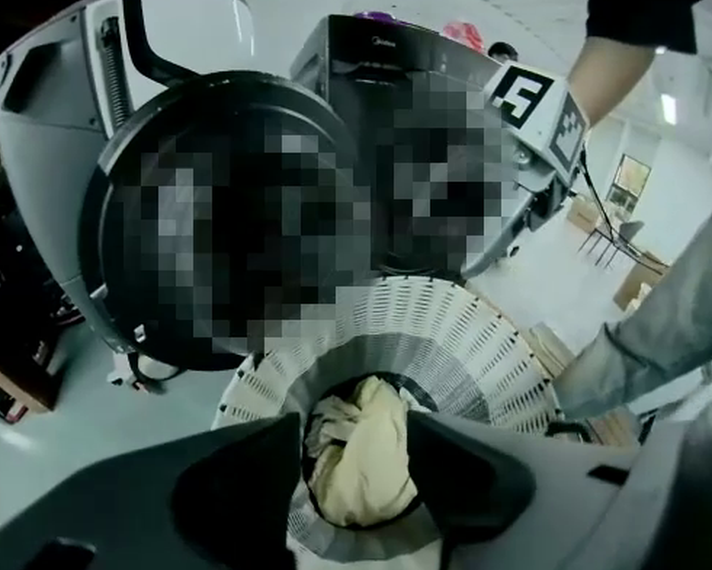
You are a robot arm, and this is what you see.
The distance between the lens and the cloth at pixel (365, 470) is 0.326 m.
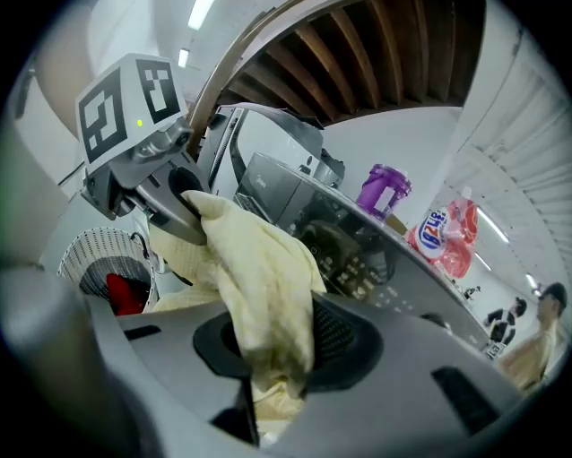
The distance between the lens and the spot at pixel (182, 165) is 0.121 m.
